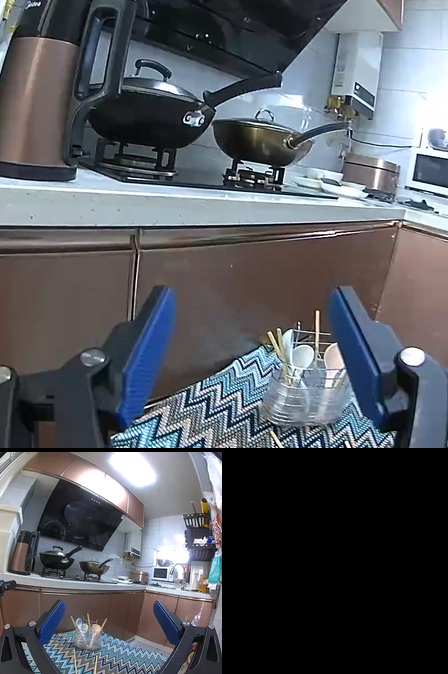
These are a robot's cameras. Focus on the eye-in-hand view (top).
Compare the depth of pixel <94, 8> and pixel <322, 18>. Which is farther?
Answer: pixel <322, 18>
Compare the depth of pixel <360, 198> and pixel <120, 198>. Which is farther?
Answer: pixel <360, 198>
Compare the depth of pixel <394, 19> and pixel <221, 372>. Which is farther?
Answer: pixel <394, 19>
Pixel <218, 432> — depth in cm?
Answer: 44.8 centimeters
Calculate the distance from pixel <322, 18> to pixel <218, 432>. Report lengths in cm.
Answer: 123.5 centimeters
